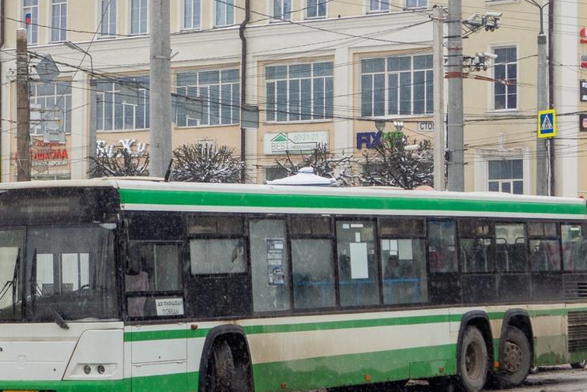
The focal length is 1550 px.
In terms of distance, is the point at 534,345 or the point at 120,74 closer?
the point at 534,345

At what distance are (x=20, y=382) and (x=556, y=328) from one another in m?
9.07

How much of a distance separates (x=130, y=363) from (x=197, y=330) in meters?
1.13

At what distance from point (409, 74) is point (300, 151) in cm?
505

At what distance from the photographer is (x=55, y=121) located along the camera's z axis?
3413 centimetres

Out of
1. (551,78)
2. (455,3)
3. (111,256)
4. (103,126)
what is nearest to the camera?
(111,256)

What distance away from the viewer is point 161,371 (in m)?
16.1

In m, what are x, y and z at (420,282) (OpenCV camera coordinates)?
(1.62, 1.10, 19.81)

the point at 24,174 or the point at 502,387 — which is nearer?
the point at 502,387

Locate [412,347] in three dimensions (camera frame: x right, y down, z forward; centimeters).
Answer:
(149, 190, 1954)

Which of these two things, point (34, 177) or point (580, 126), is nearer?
point (580, 126)

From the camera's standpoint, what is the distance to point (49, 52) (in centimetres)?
6362

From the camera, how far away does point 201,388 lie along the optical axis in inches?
651

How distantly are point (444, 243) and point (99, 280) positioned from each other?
19.5 feet

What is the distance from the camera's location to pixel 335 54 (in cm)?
5744

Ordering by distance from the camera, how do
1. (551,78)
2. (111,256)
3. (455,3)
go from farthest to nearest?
(551,78)
(455,3)
(111,256)

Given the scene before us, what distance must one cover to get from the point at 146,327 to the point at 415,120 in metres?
39.8

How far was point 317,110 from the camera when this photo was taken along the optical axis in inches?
2276

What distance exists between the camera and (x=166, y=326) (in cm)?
1623

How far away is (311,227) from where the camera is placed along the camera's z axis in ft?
60.3

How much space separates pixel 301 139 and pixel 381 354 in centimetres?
3889

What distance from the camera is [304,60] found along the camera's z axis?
58.3 meters

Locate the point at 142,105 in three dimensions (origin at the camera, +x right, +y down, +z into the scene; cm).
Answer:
(-596, -357, 6122)
